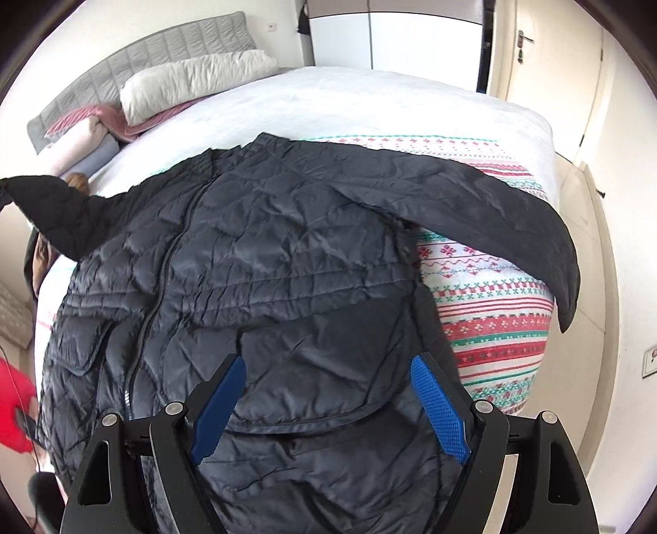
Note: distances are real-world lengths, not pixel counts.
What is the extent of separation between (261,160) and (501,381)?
0.437 metres

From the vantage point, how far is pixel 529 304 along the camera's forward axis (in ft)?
0.653

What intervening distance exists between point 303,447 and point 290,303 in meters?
0.114

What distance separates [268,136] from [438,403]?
0.514m

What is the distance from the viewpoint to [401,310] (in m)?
0.171

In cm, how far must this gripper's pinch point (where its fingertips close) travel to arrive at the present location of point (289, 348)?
4.5

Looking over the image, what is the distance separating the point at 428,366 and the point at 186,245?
0.934 ft

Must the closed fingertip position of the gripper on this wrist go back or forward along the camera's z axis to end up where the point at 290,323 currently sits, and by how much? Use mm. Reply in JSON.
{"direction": "forward", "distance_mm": 45}

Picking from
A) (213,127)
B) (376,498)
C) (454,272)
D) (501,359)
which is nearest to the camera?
(376,498)

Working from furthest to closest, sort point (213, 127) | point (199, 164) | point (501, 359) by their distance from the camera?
point (213, 127), point (199, 164), point (501, 359)

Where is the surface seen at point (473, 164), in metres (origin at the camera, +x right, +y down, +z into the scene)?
(0.259, -0.222, 0.365)

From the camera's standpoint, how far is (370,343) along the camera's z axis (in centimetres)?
15.7

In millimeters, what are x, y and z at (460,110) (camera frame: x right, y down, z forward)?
(388, -526, 543)

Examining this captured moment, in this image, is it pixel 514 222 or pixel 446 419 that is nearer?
pixel 446 419

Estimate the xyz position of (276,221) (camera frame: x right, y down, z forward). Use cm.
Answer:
(-5.7, -7.0, 25.8)

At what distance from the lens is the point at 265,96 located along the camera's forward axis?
767mm

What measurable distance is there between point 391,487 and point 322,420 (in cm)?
6.2

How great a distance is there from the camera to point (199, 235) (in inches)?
10.51

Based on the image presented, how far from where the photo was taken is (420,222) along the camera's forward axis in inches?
9.19

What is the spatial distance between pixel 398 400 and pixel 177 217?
1.155ft

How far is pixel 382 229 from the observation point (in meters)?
0.230

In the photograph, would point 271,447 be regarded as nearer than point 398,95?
Yes

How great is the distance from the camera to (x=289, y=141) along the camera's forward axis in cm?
41.6

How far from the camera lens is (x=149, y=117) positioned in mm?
837

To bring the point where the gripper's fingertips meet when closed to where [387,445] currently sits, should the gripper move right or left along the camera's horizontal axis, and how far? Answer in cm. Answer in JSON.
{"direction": "right", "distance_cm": 3.3}

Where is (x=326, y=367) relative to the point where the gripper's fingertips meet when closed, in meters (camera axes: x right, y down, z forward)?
(-0.003, 0.013, 0.024)

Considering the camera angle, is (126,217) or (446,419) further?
(126,217)
